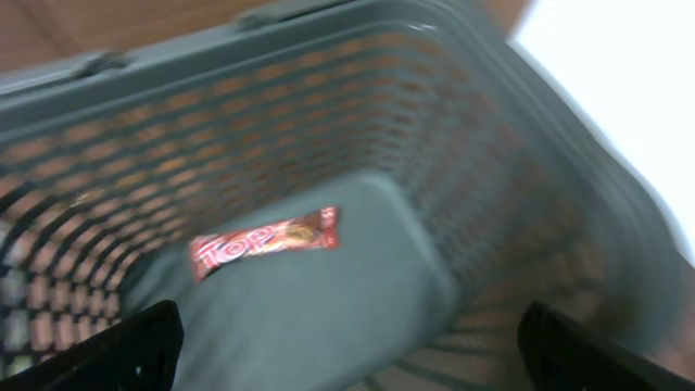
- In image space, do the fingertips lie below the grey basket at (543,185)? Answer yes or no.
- Yes.
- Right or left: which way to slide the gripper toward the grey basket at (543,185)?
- Going by the photo, right.
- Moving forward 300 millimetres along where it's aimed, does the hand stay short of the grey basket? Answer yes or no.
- No.
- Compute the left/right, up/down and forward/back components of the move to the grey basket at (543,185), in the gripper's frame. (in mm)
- It's 138 millimetres to the right, 31 millimetres down and 158 millimetres forward.
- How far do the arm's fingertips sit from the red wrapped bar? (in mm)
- Around 332 millimetres to the red wrapped bar.
